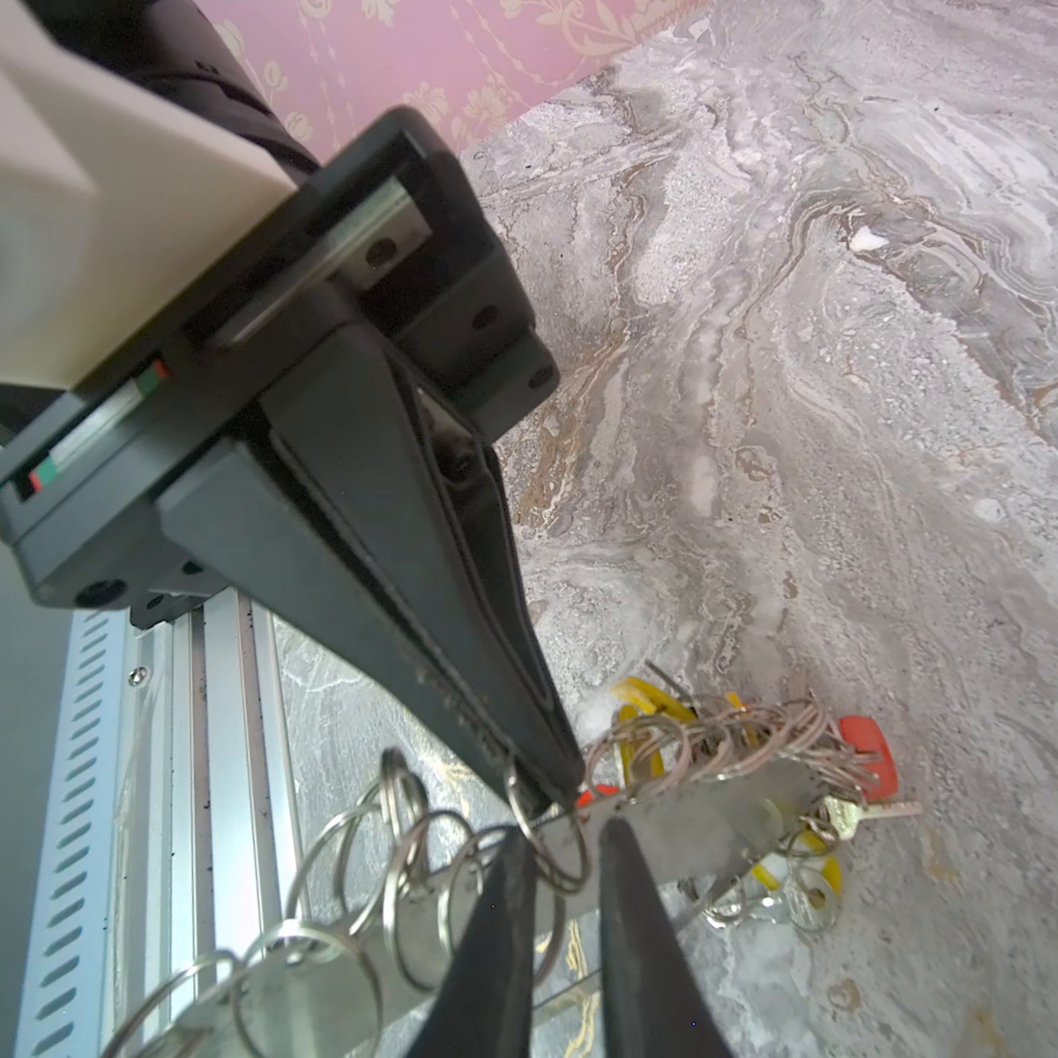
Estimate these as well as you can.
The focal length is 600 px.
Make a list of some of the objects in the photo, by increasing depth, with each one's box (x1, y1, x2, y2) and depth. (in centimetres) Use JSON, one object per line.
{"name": "metal strip", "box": [14, 612, 125, 1058], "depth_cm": 24.4}
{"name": "metal strip", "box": [205, 591, 281, 952], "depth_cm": 24.5}
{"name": "metal strip", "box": [162, 612, 214, 1017], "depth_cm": 24.8}
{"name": "metal strip", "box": [252, 605, 302, 898], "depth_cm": 25.2}
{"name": "metal strip", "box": [132, 625, 176, 1032], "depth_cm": 28.3}

